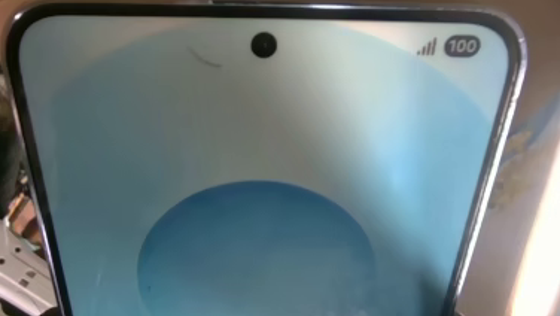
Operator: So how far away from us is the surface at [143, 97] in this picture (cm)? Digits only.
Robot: 6.8
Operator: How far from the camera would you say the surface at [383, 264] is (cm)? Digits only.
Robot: 8.1
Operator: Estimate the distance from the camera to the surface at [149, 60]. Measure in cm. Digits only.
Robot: 6.6
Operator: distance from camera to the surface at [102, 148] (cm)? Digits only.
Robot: 7.1
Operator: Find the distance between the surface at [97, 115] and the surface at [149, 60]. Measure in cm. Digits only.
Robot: 1.2
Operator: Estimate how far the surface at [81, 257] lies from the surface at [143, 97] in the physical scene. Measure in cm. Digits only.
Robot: 3.0
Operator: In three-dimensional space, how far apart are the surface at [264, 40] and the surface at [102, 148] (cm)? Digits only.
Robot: 2.9
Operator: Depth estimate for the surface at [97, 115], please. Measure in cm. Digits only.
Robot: 6.9
